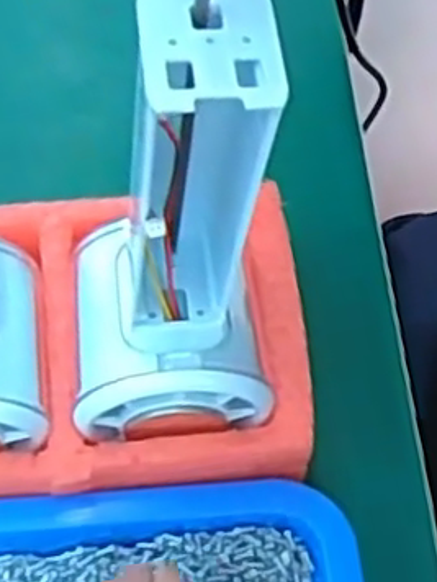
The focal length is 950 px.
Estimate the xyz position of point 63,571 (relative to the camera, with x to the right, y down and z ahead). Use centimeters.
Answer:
(-4.7, 8.4, 27.8)

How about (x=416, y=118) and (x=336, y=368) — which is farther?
(x=416, y=118)

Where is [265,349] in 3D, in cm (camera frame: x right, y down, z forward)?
(1.4, 1.7, 28.2)

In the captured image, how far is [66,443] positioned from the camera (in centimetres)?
26.6

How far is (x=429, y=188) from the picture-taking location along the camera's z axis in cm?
76.7

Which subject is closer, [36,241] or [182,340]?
[182,340]

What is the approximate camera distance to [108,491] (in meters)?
0.276

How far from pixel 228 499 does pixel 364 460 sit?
4.4cm

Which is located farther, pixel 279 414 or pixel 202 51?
pixel 279 414

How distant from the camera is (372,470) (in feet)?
0.947

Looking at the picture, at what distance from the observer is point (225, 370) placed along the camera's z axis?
25.3cm

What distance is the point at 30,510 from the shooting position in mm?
273

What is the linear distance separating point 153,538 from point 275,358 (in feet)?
0.213

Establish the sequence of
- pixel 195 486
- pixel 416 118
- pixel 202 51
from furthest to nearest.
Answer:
pixel 416 118, pixel 195 486, pixel 202 51

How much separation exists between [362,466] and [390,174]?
501 mm

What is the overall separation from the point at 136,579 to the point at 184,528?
0.057 metres

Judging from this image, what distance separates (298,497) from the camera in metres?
0.279

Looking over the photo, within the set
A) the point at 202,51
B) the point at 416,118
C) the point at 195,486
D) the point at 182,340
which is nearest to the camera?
the point at 202,51

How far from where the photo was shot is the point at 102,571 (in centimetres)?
27.8

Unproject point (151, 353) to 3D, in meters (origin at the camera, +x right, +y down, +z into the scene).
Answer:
(-0.018, 0.017, 0.250)

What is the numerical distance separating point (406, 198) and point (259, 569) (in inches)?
21.04

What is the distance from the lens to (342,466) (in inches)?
11.30
